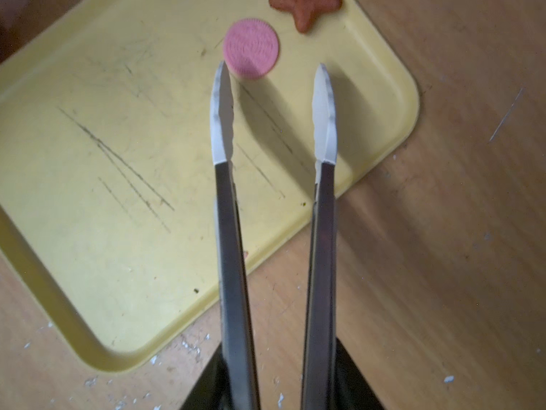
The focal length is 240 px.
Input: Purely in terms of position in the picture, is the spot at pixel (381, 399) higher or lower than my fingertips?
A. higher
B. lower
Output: B
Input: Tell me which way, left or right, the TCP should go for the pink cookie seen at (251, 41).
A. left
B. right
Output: A
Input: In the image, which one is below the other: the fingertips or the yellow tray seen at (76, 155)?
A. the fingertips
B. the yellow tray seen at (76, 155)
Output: A
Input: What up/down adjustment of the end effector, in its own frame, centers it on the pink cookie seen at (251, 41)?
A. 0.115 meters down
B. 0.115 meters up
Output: B
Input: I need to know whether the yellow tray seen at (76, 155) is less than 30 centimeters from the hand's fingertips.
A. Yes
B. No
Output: A
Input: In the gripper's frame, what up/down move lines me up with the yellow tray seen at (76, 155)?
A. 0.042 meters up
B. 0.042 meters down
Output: A
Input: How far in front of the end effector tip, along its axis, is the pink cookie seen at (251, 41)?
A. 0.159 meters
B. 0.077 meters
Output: A
